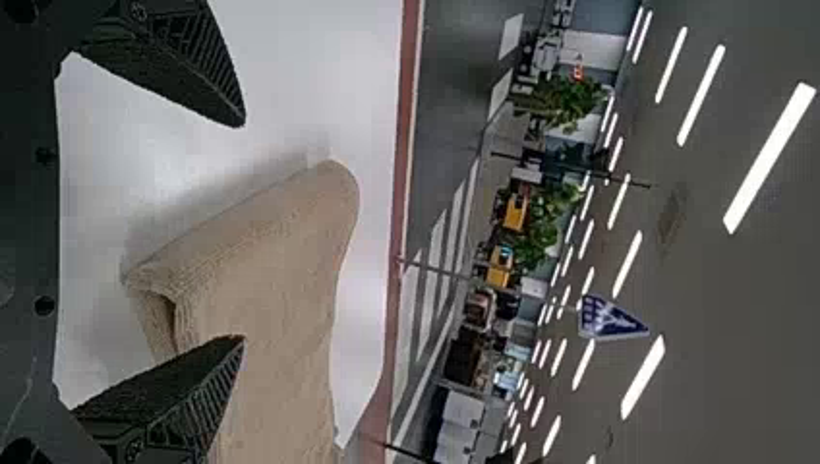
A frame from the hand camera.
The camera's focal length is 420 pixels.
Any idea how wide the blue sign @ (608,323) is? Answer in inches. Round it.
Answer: 17 inches
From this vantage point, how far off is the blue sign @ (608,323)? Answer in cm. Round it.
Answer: 310 centimetres
